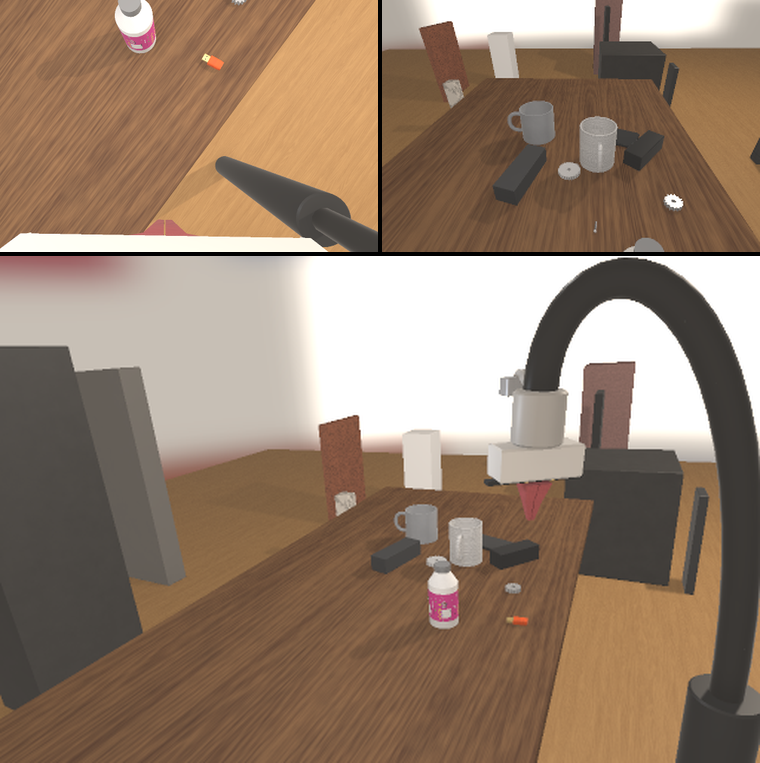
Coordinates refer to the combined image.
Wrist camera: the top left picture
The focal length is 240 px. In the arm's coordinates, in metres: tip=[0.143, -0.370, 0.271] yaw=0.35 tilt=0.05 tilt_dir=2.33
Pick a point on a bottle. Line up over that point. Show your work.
Bottle: pixel (135, 24)
Going straight down, the gripper lands at: (168, 166)
Offset right in the picture ≈ -0.049 m
Offset up in the picture ≈ 0.213 m
Picture right, in the arm's axes = (cos(yaw), sin(yaw)) = (cos(0.35), sin(0.35)) = (0.939, 0.343)
Picture up, in the arm's axes = (-sin(yaw), cos(yaw)) = (-0.343, 0.939)
Move = offset right · picture right + offset up · picture up = -0.049 · (0.939, 0.343) + 0.213 · (-0.343, 0.939) = (-0.119, 0.183) m
New position = tip + move = (0.143, -0.370) + (-0.119, 0.183) = (0.024, -0.187) m
Distance to move = √((-0.119)² + 0.183²) = 0.218 m
Lined up before moving (within 0.02 m)? 0.218 ≥ 0.02, so no
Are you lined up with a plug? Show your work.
Plug: pixel (213, 62)
Going straight down, the gripper lands at: (168, 166)
Offset right in the picture ≈ 0.075 m
Offset up in the picture ≈ 0.186 m
Picture right, in the arm's axes = (cos(yaw), sin(yaw)) = (cos(0.35), sin(0.35)) = (0.939, 0.343)
Picture up, in the arm's axes = (-sin(yaw), cos(yaw)) = (-0.343, 0.939)
Move = offset right · picture right + offset up · picture up = 0.075 · (0.939, 0.343) + 0.186 · (-0.343, 0.939) = (0.007, 0.200) m
New position = tip + move = (0.143, -0.370) + (0.007, 0.200) = (0.150, -0.170) m
Distance to move = √(0.007² + 0.200²) = 0.200 m
Lined up (within 0.02 m)? 0.200 ≥ 0.02, so no
